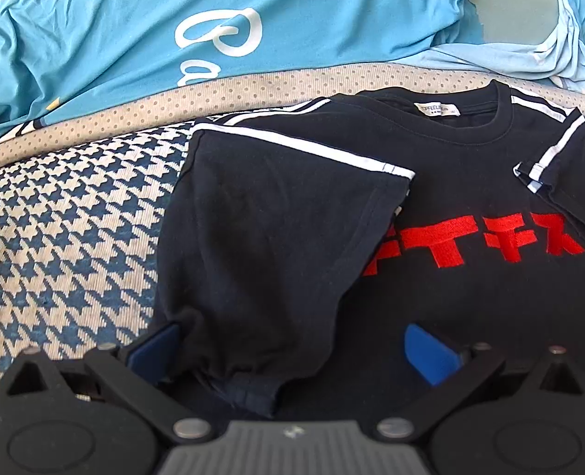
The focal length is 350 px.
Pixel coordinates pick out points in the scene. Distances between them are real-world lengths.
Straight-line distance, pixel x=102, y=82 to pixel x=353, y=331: 306 millimeters.
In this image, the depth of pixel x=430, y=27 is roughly 259 millimeters.
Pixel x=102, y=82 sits 268 millimeters from the camera.
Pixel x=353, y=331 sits 144 millimeters from the camera.
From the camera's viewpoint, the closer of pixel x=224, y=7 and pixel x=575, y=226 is pixel x=575, y=226.
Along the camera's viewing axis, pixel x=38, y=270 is 179 millimeters out.
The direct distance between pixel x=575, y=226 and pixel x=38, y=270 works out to 357 millimeters.
